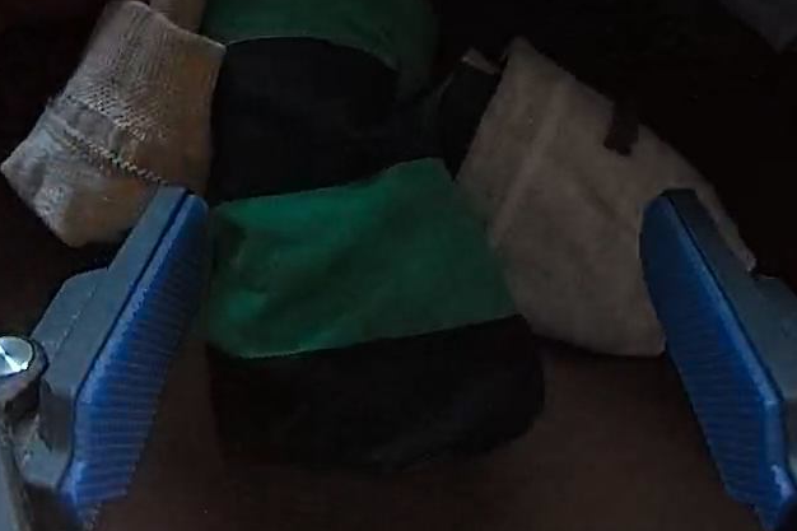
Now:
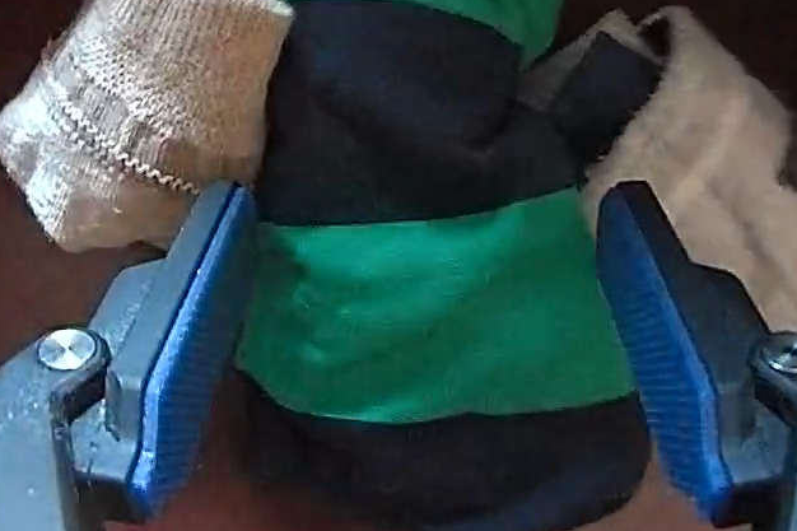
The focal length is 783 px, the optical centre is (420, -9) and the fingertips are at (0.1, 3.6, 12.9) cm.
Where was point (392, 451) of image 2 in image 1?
[323, 376]
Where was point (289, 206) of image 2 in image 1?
[232, 187]
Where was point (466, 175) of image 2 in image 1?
[361, 152]
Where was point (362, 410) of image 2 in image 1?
[296, 346]
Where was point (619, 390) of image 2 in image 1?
[503, 310]
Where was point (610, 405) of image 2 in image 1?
[496, 325]
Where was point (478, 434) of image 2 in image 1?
[391, 360]
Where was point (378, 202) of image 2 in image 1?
[296, 177]
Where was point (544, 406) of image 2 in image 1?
[438, 326]
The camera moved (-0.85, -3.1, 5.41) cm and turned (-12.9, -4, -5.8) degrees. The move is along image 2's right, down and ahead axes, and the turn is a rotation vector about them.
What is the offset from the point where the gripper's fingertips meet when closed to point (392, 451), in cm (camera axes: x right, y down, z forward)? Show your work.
Same point in image 1: (323, 376)
Lens distortion: large, but it has little effect on this depth
Without the rotation = (323, 376) rotated by (12.9, 4, 5.8) degrees = (357, 166)
Parallax in y = 166 - 451 = -285 px
Pixels from centre = 166 - (-9) = 175 px
Depth = (focal length * move down - pixels from centre * move ahead) / parallax = (783 * (-3.1) - 175 * 5.41) / (-285) = (-2427.3 - 946.75) / (-285) = -3374.05 / (-285) = 11.8 cm
Right of the camera: about -0.5 cm
Down from the camera: about 7.9 cm
From the fingertips = (right, down, depth) - fingertips = (-0.5, 7.9, 11.8) - (0.1, 3.6, 12.9) = (-0.6, 4.3, -1.1) cm
If I closed now, would that point be between the fingertips? no
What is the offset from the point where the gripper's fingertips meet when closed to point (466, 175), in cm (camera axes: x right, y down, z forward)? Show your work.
Same point in image 1: (361, 152)
Lens distortion: small
Without the rotation = (361, 152) rotated by (12.9, 4, 5.8) degrees = (410, -30)
Parallax in y = -30 - 175 = -205 px
Pixels from centre = -30 - (-9) = -21 px
Depth = (focal length * move down - pixels from centre * move ahead) / parallax = (783 * (-3.1) - (-21) * 5.41) / (-205) = (-2427.3 - (-113.61)) / (-205) = -2313.69 / (-205) = 11.3 cm
Right of the camera = (x - centre x) * depth / focal length = (466 - 420) * 11.3 / 783 = 0.7 cm
Down from the camera = (y - centre y) * depth / focal length = (175 - (-9)) * 11.3 / 783 = 2.7 cm
From the fingertips = (right, down, depth) - fingertips = (0.7, 2.7, 11.3) - (0.1, 3.6, 12.9) = (0.6, -0.9, -1.6) cm
If I closed now, would that point be between the fingertips? maybe
